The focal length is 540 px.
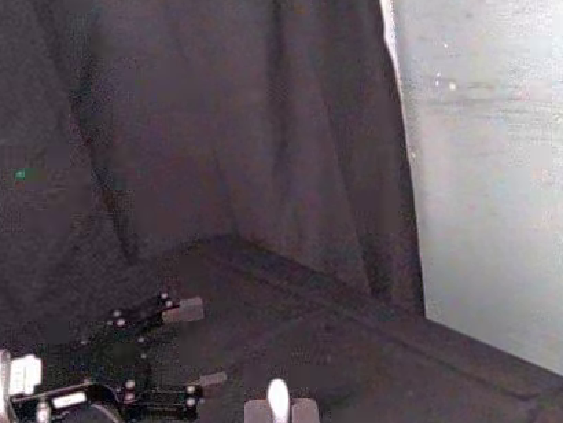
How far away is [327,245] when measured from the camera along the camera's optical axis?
0.96 meters

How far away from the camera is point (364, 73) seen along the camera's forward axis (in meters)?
0.86

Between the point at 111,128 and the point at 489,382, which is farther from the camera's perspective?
the point at 111,128

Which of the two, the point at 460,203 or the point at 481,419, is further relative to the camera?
the point at 460,203

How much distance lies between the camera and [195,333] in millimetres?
636

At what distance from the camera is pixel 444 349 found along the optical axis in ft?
1.74

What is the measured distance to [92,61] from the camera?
75.3 cm

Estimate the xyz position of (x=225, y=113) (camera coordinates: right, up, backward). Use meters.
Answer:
(-0.089, 0.156, -0.857)

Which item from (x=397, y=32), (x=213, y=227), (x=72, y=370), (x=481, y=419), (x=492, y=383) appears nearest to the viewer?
(x=72, y=370)

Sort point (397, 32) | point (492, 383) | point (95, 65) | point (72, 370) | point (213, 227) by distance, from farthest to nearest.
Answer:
1. point (213, 227)
2. point (397, 32)
3. point (95, 65)
4. point (492, 383)
5. point (72, 370)

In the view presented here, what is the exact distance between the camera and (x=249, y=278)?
75.1 cm

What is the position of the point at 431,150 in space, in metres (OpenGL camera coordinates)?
(0.240, 0.098, -0.884)

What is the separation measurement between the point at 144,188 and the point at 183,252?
0.395 feet

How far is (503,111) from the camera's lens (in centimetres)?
76.3

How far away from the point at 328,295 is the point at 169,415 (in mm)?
323

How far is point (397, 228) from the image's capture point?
92.5 cm

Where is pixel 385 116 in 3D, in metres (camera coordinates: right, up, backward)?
(0.163, 0.151, -0.867)

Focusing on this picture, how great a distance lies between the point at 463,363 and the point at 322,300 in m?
0.20

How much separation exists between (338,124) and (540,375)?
52.5cm

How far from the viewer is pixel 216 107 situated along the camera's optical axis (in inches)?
33.42

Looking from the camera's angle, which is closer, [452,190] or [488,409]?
[488,409]

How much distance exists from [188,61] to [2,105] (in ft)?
0.90

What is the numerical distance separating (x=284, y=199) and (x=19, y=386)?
0.60 metres
